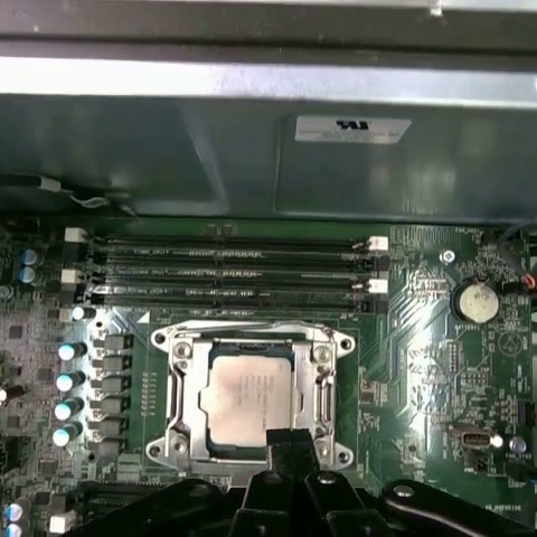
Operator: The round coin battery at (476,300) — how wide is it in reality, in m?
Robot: 0.023 m
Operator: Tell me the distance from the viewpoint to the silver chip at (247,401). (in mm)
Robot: 215 mm
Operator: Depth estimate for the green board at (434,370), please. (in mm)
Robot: 225 mm
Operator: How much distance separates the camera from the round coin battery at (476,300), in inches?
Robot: 8.7 in
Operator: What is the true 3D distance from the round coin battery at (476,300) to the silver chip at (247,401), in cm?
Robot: 12.4 cm
